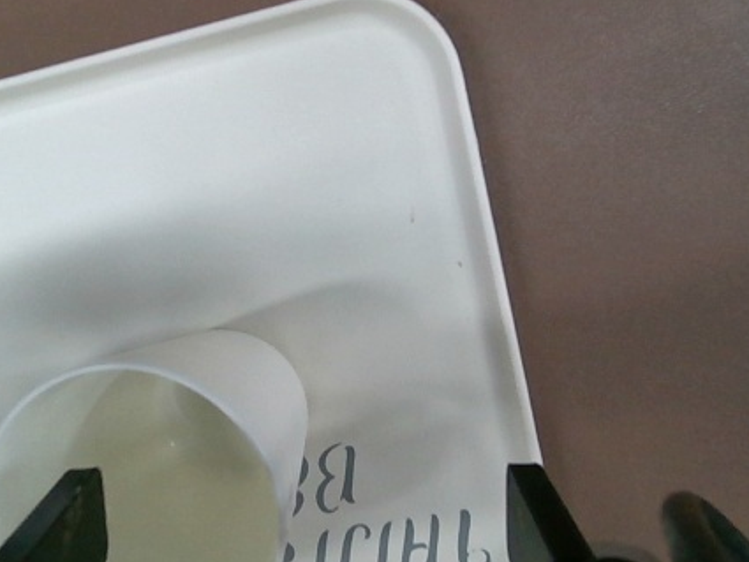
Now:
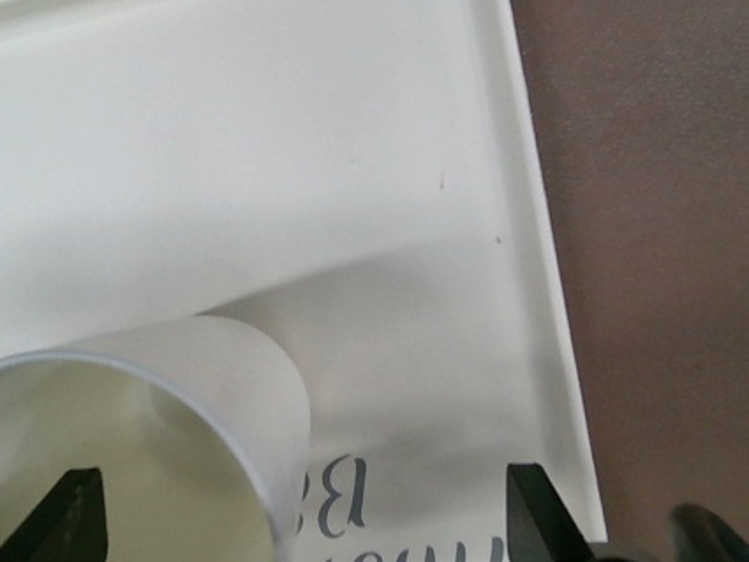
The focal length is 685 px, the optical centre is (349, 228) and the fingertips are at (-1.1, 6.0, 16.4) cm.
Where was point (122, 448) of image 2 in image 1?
[153, 444]
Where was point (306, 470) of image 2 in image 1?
[304, 455]
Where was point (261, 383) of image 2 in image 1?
[266, 384]
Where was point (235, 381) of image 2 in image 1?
[245, 383]
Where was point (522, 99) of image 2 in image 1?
[474, 150]
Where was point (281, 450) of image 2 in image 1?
[283, 440]
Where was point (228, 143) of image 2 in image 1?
[234, 187]
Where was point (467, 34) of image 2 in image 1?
[429, 97]
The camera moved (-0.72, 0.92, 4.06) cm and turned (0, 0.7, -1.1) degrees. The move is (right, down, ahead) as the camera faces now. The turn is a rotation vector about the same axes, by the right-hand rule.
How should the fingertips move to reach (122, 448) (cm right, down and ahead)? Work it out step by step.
In image 1: (153, 444)
Lens distortion: small
Corrected for the turn = (153, 444) rotated by (0, -0.7, 1.1) degrees = (140, 441)
Disparity in x = 140 − 122 = 18 px
Pixels from centre = 140 − 349 = -209 px
Depth = (focal length × move right − pixels from centre × move ahead) / disparity = (685 × (-0.72) − (-209) × 4.06) / 18 = (-493.2 − (-848.54)) / 18 = 355.34 / 18 = 19.7 cm
Right of the camera = (x − centre x) × depth / focal length = (122 − 349) × 19.7 / 685 = -6.5 cm
Down from the camera = (y − centre y) × depth / focal length = (448 − 228) × 19.7 / 685 = 6.3 cm
Offset = (right, down, depth) − fingertips = (-6.5, 6.3, 19.7) − (-1.1, 6.0, 16.4) = (-5.4, 0.3, 3.3) cm
Between the fingers? no
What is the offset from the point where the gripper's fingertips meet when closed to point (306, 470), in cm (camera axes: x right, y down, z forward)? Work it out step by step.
In image 1: (304, 455)
Lens distortion: small, but the shift is too small to rely on once the turn is undone
Depth ≈ 17.7 cm
Right of the camera = (x − centre x) × depth / focal length = (306 − 349) × 17.7 / 685 = -1.1 cm
Down from the camera = (y − centre y) × depth / focal length = (470 − 228) × 17.7 / 685 = 6.3 cm
Offset = (right, down, depth) − fingertips = (-1.1, 6.3, 17.7) − (-1.1, 6.0, 16.4) = (0.0, 0.3, 1.3) cm
Between the fingers? maybe
